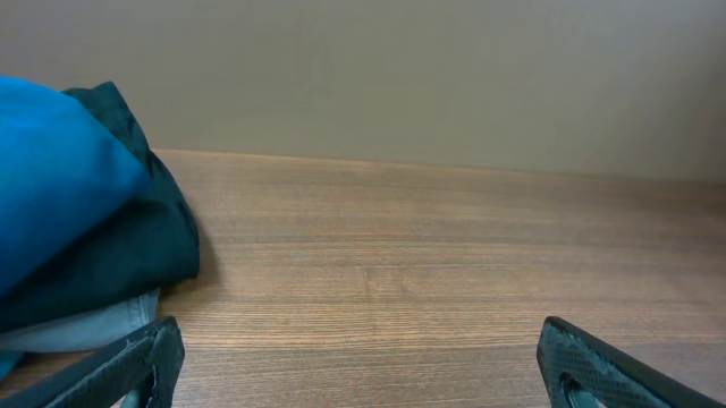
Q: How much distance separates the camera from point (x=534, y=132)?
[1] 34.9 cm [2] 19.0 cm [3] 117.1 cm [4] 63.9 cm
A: [4]
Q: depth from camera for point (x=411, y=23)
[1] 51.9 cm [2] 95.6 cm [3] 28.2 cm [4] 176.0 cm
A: [1]
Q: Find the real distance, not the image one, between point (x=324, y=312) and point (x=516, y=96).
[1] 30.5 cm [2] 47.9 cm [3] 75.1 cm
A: [2]
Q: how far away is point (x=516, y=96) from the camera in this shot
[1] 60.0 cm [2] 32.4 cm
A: [1]
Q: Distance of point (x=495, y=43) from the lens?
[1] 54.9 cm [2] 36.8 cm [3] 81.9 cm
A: [1]
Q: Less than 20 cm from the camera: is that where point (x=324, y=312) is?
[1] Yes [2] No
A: [2]
